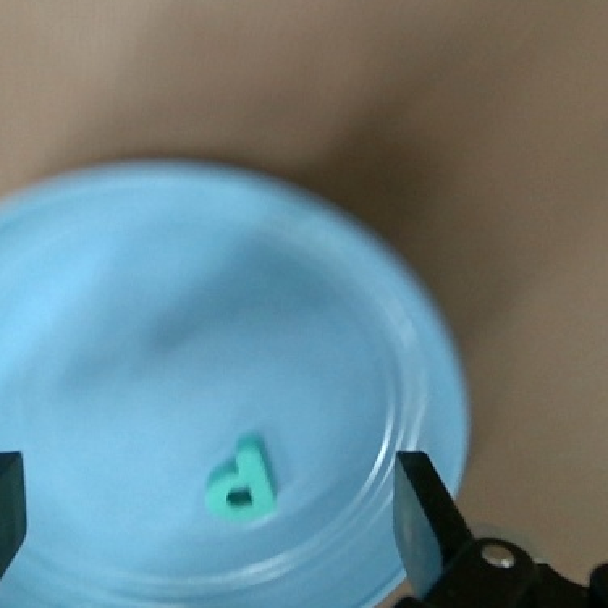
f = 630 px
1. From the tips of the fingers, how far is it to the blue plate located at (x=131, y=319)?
Approx. 66 mm
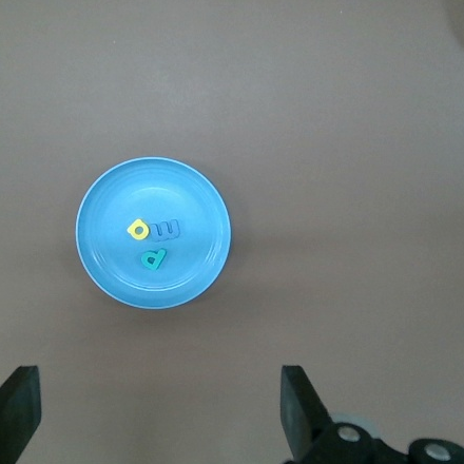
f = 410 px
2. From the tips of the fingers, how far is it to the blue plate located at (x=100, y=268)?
Approx. 385 mm
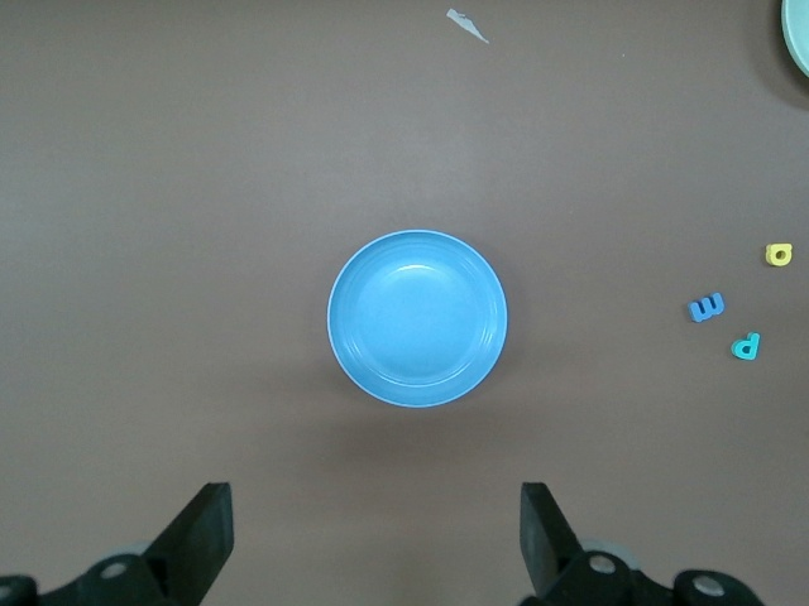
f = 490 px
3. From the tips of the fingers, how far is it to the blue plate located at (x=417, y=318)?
Approx. 396 mm
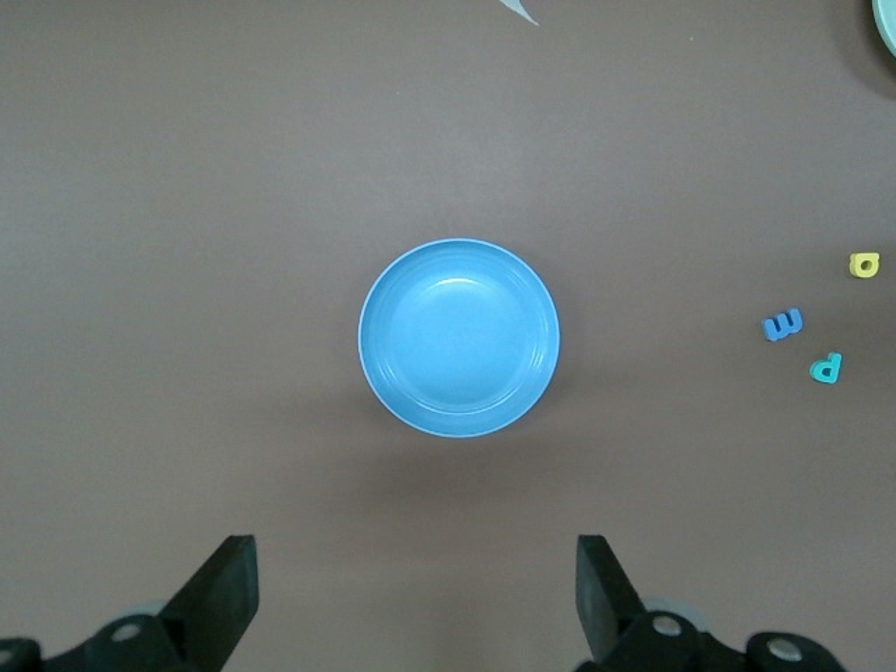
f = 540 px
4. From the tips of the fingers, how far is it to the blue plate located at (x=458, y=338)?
Approx. 392 mm
